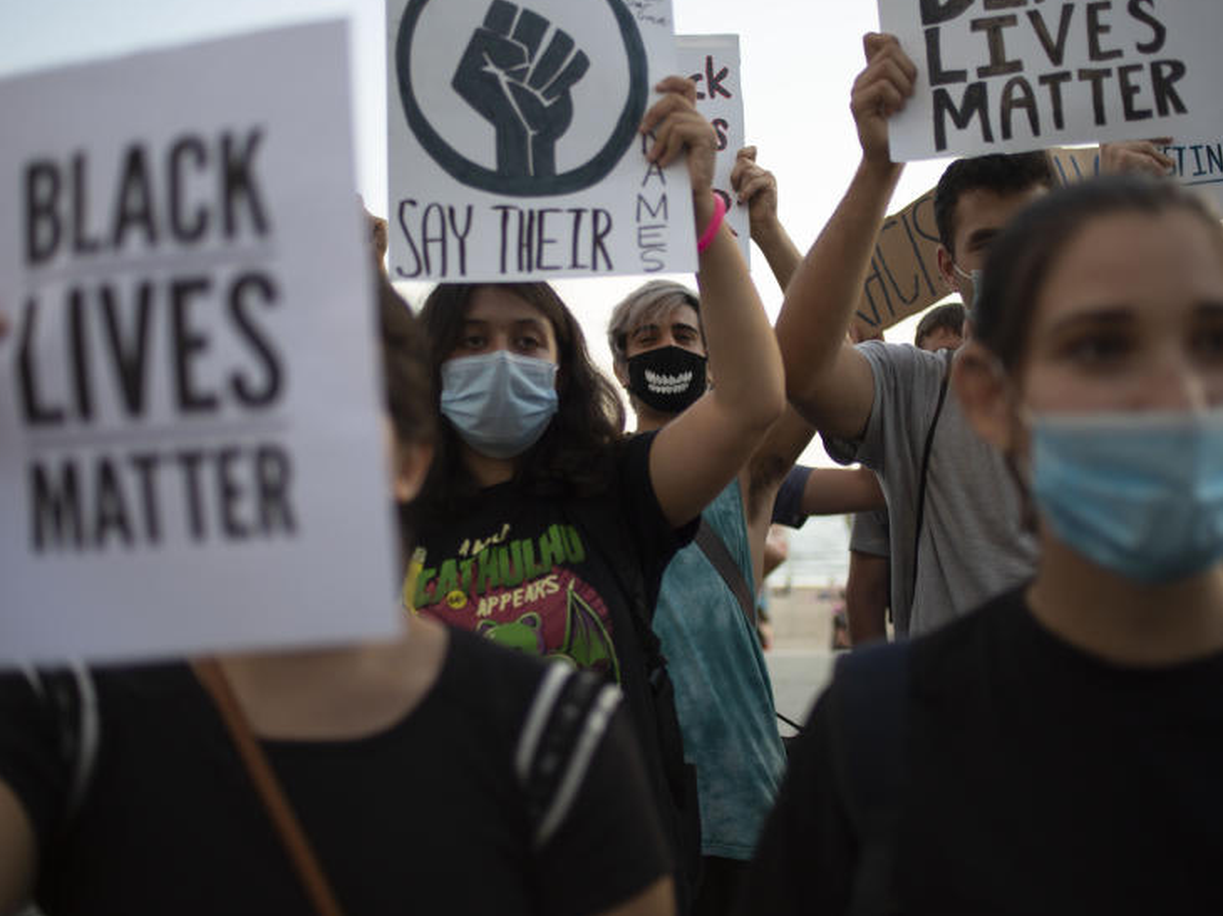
Distance of the woman wearing blue face mask at (575, 473) relative to the blue surgical face mask at (1155, 486), in metres? Roughly is fine. Just the number.
=> 0.7
farther from camera: the white paper at (166, 364) or the woman wearing blue face mask at (575, 473)?
=> woman wearing blue face mask
Let me check the distance from the black t-shirt at (568, 591) to the white paper at (166, 364). I need it in metres. Roughly is fine. Just the number.
=> 0.7
How far is the blue surgical face mask at (1155, 486) from me, looking through this camera, in metres? Roughly is fine. Just the number.
=> 1.0
